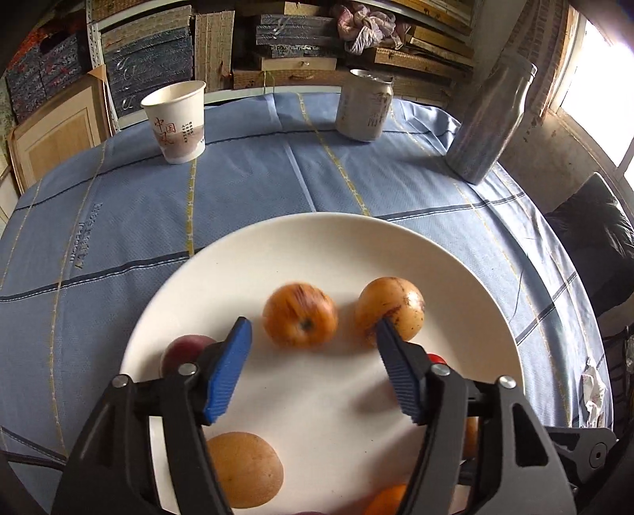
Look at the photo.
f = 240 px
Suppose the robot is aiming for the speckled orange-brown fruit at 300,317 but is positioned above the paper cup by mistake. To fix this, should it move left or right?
right

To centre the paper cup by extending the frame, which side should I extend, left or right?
left

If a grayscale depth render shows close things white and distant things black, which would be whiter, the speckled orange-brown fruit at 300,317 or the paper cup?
the speckled orange-brown fruit

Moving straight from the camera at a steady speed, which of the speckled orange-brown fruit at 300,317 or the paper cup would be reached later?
the paper cup

